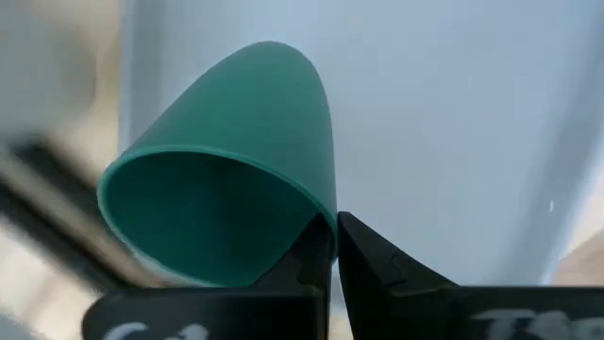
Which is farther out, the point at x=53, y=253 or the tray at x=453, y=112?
The point at x=53, y=253
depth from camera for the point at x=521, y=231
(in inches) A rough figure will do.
10 inches
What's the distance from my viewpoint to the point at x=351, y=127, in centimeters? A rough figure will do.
25 centimeters
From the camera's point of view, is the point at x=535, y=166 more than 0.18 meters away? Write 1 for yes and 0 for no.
1
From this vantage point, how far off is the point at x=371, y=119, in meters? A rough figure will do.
0.24 meters
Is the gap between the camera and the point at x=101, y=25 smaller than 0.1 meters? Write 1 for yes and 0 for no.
0
